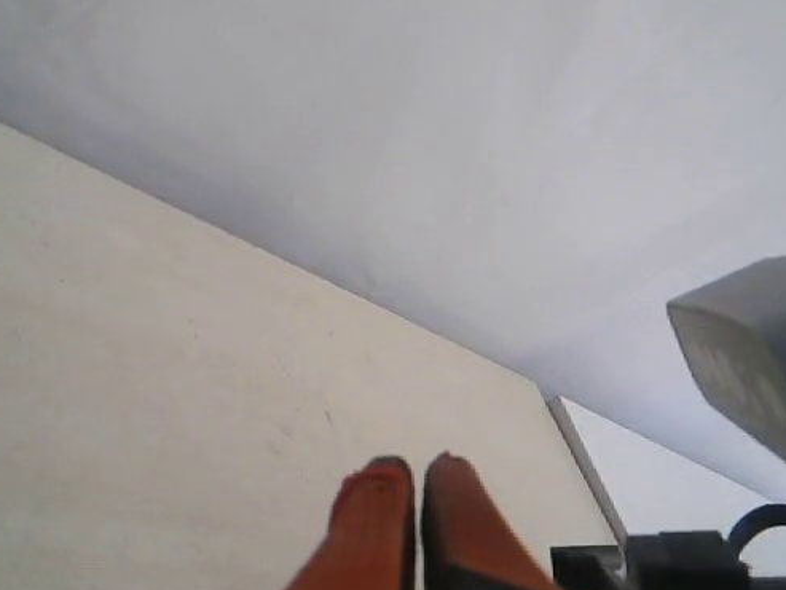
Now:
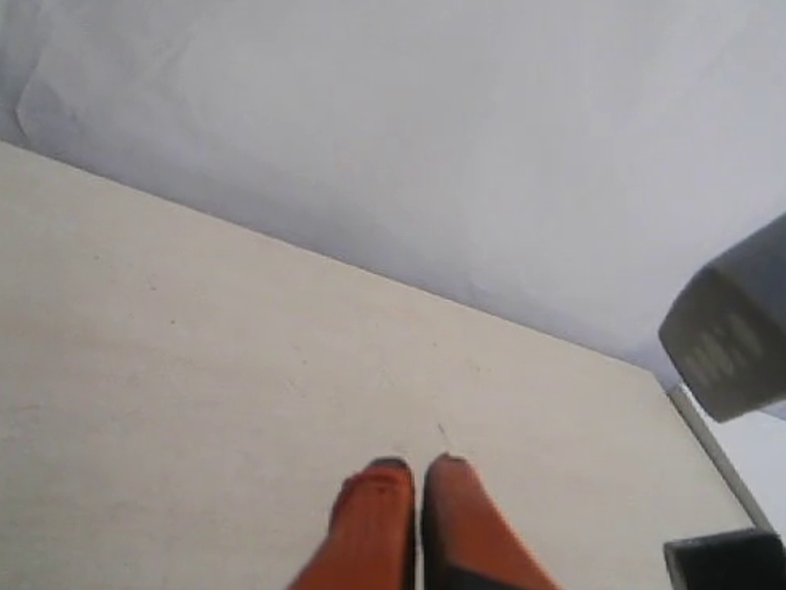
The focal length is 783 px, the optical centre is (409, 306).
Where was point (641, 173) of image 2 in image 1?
[544, 190]
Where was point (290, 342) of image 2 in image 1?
[185, 315]
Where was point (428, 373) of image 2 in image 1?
[321, 361]
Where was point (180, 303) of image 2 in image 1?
[73, 263]
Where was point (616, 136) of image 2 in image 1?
[524, 152]
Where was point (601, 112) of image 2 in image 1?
[513, 127]
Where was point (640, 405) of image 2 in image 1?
[519, 411]
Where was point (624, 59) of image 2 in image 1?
[539, 80]
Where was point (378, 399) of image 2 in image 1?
[269, 381]
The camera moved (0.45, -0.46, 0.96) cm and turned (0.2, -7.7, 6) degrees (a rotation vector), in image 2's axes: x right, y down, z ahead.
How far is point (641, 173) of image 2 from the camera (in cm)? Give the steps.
Same point in image 1: (544, 190)
Lens distortion: small
With the camera's turn undone = (544, 190) rotated by (-0.2, 7.7, -6) degrees = (642, 170)
Disparity in y = 170 - 173 = -3 px, too small to triangulate
Estimated depth: about 74.0 cm
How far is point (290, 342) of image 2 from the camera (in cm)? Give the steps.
Same point in image 1: (185, 315)
Lens distortion: small
With the camera's turn undone = (185, 315) rotated by (-0.2, 7.7, -6) degrees = (297, 335)
Disparity in x = 297 - 290 = 7 px, too small to triangulate
Estimated depth: about 55.2 cm
